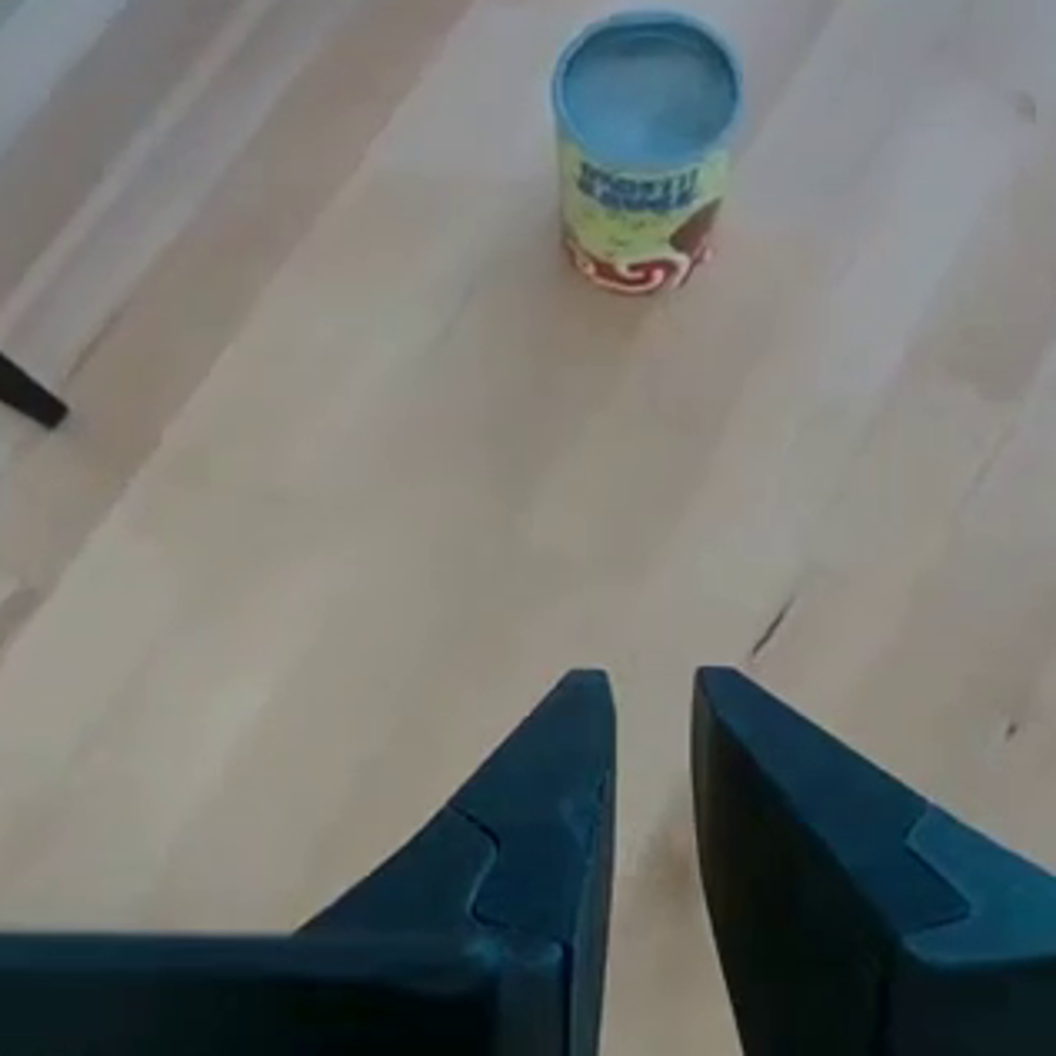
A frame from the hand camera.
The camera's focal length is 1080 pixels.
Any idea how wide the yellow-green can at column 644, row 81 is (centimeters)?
~5 centimeters

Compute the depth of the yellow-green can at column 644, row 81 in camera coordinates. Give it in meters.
~0.36 meters

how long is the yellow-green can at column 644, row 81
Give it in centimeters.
~10 centimeters

